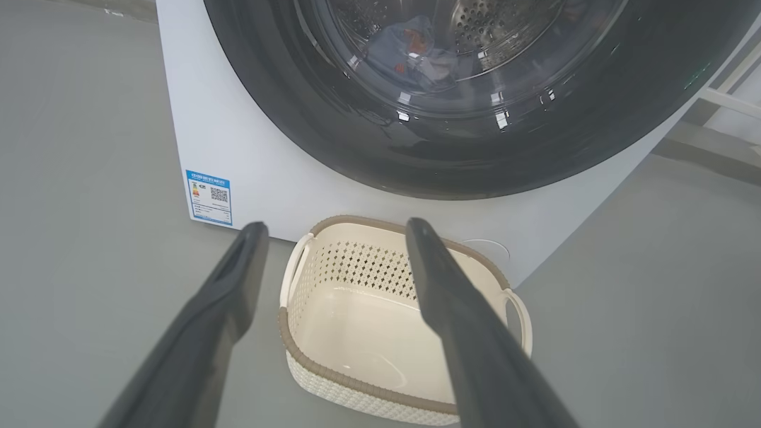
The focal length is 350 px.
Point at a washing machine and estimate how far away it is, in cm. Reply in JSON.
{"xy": [436, 71], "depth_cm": 40.2}
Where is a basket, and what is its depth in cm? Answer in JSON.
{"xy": [364, 354], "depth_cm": 47.4}
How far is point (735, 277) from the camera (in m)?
0.714
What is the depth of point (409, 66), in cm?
40.2
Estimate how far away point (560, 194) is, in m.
0.440
